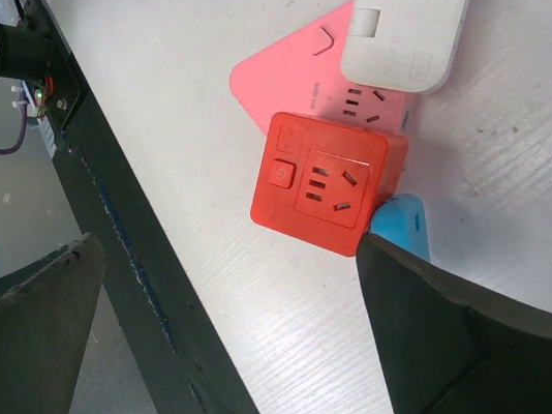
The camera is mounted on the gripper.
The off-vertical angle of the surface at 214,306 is 90°.
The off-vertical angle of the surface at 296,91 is 78°.
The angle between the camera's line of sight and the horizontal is 54°.
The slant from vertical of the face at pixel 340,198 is 74°.
